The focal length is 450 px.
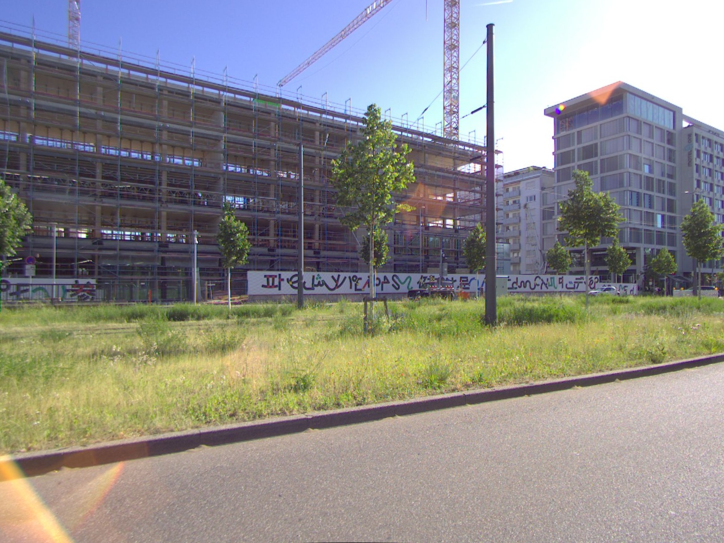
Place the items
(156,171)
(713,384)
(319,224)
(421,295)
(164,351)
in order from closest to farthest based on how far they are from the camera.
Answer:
(713,384) → (164,351) → (421,295) → (156,171) → (319,224)

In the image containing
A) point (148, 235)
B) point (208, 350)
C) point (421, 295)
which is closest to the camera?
point (208, 350)

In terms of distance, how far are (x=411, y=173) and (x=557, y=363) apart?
5.90 meters

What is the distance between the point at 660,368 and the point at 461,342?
3.29 m

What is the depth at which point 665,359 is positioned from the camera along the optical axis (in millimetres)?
7604

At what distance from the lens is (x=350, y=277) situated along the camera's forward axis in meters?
44.9

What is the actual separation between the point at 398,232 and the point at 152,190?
29.1 meters

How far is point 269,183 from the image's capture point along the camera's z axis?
1884 inches

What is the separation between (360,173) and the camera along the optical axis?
38.3 feet

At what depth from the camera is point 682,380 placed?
21.6 feet

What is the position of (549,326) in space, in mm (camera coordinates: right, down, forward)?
(5113, 1447, 12206)

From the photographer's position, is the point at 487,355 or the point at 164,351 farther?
the point at 164,351

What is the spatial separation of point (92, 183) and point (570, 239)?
152 ft

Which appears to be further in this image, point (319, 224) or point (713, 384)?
point (319, 224)

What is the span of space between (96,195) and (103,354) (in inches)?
1492

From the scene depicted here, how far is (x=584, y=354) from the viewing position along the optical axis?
25.5 ft

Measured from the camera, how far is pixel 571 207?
17180 millimetres

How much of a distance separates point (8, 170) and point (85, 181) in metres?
10.4

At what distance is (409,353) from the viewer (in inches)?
309

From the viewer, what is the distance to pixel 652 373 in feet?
23.4

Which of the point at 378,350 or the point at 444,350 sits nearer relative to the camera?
the point at 444,350

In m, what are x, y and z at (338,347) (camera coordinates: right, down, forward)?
(-0.44, 1.34, 8.09)

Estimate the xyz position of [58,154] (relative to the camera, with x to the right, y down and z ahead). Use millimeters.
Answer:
(-26115, -9714, 38073)
